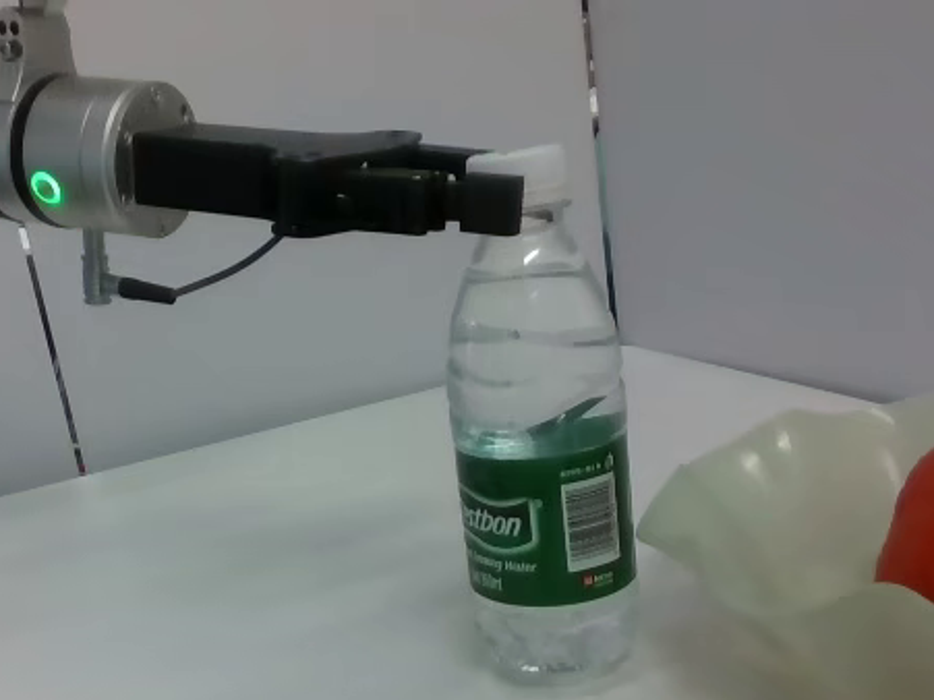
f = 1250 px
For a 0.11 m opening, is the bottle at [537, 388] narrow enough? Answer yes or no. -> Yes.
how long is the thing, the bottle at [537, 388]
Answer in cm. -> Around 17.8 cm.
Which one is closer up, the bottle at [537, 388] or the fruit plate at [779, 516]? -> The bottle.
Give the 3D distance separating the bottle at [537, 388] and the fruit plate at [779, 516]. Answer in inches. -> Around 5.6 in.
